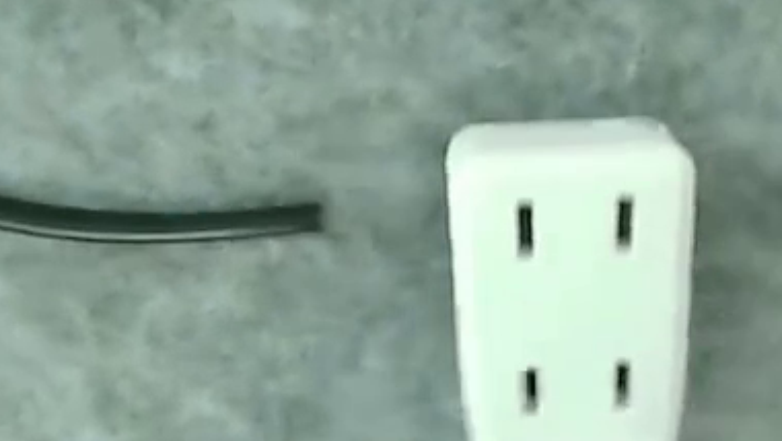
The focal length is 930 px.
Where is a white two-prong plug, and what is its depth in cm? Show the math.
Position in the image: (571, 213)
Endpoints: (457, 324), (687, 316)
Apparent size = √((687 − 457)² + (324 − 316)²) = 230 px
Real size ≈ 3.0 cm
Depth = focal length × real size / apparent size = 930 × 3.0 / 230 = 12.1 cm
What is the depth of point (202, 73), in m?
0.126
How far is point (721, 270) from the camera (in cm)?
14.1
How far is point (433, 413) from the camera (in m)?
0.142
